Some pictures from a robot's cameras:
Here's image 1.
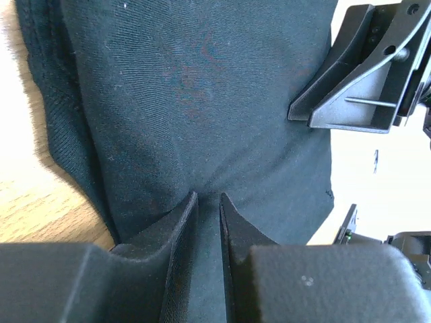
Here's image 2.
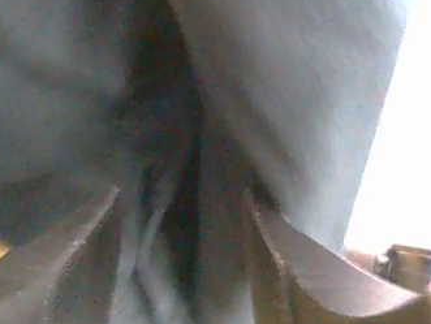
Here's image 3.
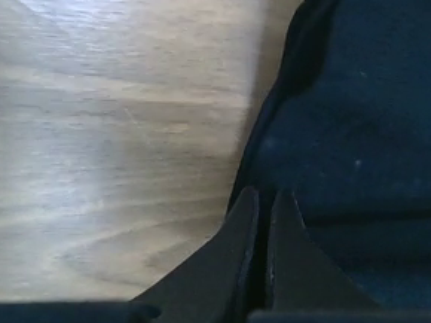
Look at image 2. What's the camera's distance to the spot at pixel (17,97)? 5.3 inches
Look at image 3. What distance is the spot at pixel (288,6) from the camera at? 5.9 inches
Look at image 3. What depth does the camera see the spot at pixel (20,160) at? 6.3 inches
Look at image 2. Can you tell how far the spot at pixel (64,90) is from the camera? 5.7 inches
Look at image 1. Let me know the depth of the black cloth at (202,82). 5.5 inches
